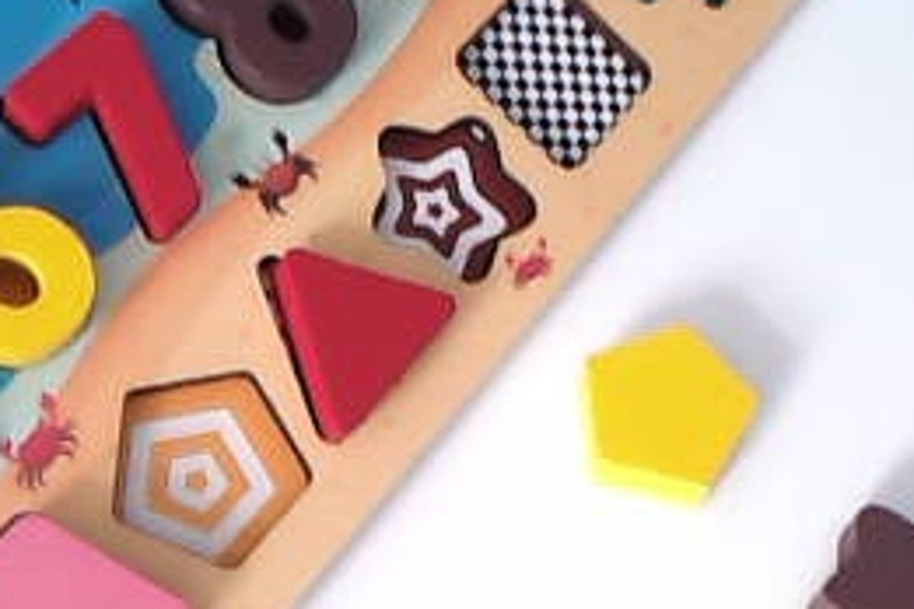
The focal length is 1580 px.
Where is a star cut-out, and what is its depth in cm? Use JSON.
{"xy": [449, 197], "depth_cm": 32.2}
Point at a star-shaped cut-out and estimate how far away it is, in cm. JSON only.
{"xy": [901, 600], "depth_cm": 30.6}
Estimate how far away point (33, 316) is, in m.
0.279
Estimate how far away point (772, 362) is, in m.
0.334
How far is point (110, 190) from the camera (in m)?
0.296
